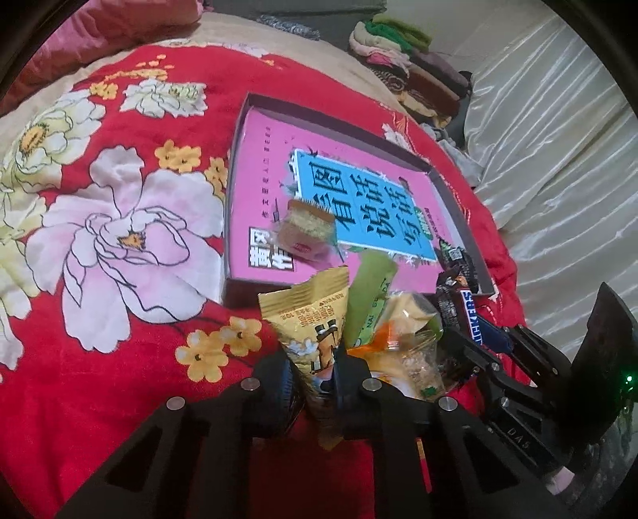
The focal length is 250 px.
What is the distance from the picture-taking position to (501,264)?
0.372 m

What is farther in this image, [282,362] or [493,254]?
[493,254]

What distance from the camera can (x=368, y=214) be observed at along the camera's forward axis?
0.769 ft

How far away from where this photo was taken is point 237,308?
13.4 cm

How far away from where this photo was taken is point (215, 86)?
231 mm

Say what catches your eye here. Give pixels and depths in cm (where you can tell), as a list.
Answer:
- red floral blanket (119, 247): 10.9 cm
- pale curtain (558, 140)
- yellow snack packet (315, 323): 9.5 cm
- wrapped cake (309, 229): 15.8 cm
- shallow box (235, 167)

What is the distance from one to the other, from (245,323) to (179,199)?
102 millimetres

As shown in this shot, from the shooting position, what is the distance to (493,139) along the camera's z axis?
1.231m

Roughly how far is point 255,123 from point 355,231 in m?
0.154

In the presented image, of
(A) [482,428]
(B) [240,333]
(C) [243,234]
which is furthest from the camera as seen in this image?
(C) [243,234]

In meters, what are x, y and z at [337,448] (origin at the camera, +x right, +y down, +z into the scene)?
(0.014, 0.107, 0.123)

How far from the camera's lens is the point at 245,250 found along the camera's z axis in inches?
6.13

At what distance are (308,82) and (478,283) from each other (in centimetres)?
45.8

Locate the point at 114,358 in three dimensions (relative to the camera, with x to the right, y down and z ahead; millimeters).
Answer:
(-96, 41, 84)

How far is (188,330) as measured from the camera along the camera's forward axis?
0.108m

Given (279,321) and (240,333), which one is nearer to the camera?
(279,321)

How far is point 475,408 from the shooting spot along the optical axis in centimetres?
18.9

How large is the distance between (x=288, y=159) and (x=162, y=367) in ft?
0.678
